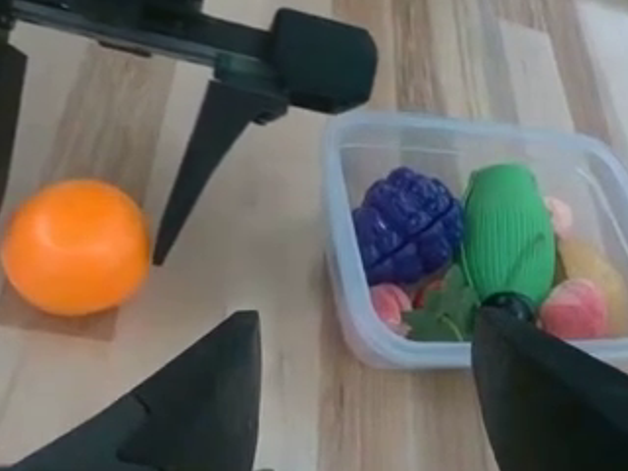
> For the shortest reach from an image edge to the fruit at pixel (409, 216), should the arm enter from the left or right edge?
Right
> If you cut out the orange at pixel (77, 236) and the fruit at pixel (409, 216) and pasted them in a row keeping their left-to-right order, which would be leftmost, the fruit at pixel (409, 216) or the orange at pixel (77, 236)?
The orange
